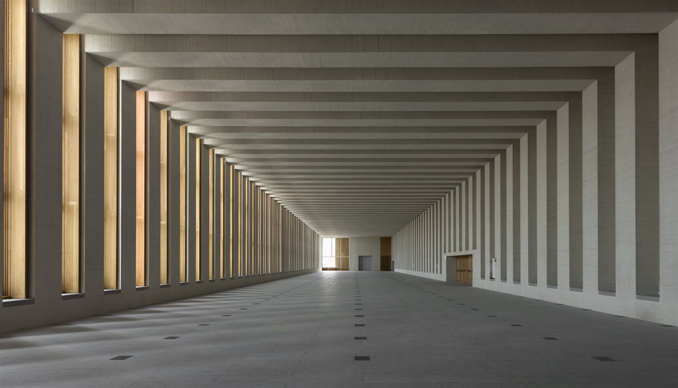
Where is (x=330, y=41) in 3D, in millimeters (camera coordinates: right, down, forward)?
(-176, -3066, 11195)

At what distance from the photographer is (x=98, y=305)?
11789mm

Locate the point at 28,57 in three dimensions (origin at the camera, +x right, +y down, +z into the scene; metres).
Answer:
(-5.36, -2.35, 9.59)

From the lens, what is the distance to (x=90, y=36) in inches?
443

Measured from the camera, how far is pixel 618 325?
32.4 feet

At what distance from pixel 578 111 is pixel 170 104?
433 inches

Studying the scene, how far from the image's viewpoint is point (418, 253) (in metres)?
48.8

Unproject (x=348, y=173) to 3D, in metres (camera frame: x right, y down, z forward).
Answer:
(0.45, -0.96, 25.42)

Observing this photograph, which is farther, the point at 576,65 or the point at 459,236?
the point at 459,236

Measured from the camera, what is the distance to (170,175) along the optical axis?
54.5 feet

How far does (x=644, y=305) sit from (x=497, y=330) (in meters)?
3.60

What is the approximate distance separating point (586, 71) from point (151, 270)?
12069mm

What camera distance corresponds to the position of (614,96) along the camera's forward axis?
42.9 feet

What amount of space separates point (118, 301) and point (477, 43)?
974cm

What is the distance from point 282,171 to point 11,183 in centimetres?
1651

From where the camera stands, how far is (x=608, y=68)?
13.1 meters

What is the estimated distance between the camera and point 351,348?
23.8 ft

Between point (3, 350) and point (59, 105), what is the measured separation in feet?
16.4

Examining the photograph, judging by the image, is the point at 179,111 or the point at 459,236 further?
the point at 459,236

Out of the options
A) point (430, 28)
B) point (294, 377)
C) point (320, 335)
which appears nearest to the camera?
point (294, 377)

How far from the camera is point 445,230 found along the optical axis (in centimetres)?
3469

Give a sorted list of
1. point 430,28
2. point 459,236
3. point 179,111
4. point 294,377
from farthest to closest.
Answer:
point 459,236, point 179,111, point 430,28, point 294,377

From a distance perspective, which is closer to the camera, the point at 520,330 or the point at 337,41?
the point at 520,330
